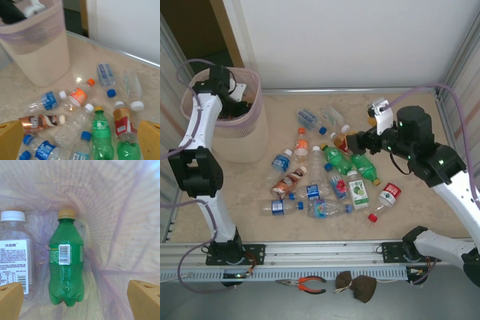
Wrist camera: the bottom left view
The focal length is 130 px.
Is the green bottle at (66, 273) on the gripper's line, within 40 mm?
no
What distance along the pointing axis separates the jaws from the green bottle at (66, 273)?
0.091 m along the approach axis.
